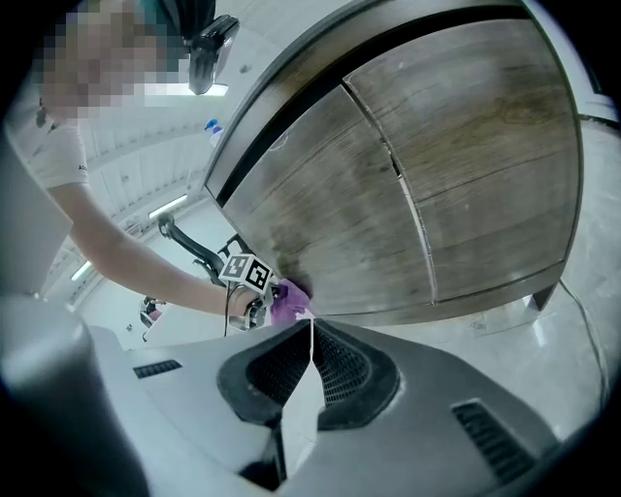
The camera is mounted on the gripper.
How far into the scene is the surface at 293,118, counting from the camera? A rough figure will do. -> The depth is 0.17 metres.
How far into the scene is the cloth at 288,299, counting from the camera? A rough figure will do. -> The depth is 0.40 metres.
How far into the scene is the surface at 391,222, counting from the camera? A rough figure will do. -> The depth is 0.22 metres.
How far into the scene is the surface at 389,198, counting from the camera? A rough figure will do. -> The depth is 0.20 metres.
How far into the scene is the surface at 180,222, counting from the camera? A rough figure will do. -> The depth is 3.62 metres.
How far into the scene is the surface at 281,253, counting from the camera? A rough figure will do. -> The depth is 0.36 metres.
